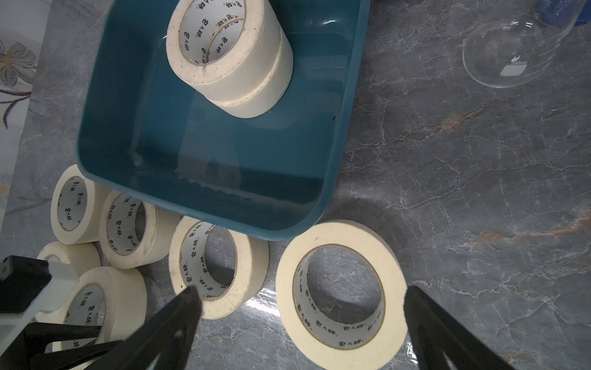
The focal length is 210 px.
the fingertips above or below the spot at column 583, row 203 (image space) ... below
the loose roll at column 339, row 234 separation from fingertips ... 9 cm
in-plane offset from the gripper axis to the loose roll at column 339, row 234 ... 3 cm to the right, 3 cm down
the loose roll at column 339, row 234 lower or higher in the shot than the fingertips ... higher
